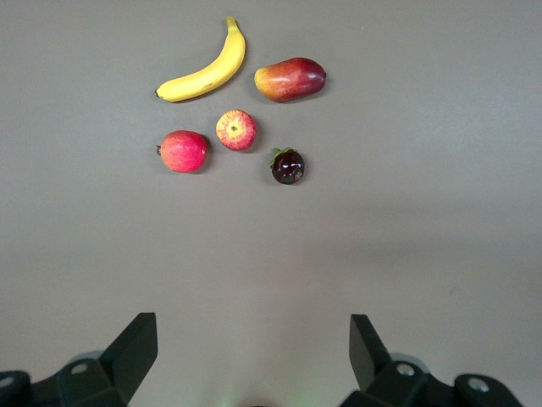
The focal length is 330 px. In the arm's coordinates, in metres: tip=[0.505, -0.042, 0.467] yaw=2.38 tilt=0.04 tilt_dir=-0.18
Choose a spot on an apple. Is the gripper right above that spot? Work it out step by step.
Apple: at (235, 131)
Where the gripper would land: (276, 212)
Offset right in the picture ≈ -0.064 m
Offset up in the picture ≈ 0.149 m
Picture right, in the arm's axes = (cos(yaw), sin(yaw)) = (cos(2.38), sin(2.38)) = (-0.724, 0.690)
Picture up, in the arm's axes = (-sin(yaw), cos(yaw)) = (-0.690, -0.724)
Move = offset right * picture right + offset up * picture up = -0.064 * (-0.724, 0.690) + 0.149 * (-0.690, -0.724) = (-0.056, -0.152) m
Goal = tip + move = (0.505, -0.042) + (-0.056, -0.152) = (0.449, -0.194) m
Length of the move = sqrt((-0.056)^2 + (-0.152)^2) = 0.162 m
Lined up (within 0.02 m)? 0.162 >= 0.02, so no
